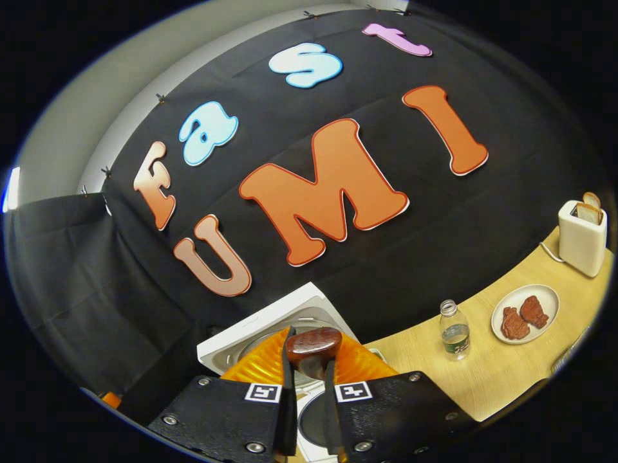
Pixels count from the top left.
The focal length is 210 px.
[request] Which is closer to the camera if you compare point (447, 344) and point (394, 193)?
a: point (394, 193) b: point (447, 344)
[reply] b
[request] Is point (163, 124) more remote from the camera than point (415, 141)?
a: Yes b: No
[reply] a
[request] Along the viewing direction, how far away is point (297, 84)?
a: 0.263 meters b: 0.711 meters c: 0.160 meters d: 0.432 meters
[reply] d
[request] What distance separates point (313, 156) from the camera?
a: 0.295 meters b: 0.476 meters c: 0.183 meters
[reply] b
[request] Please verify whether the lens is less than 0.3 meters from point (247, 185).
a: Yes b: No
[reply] b
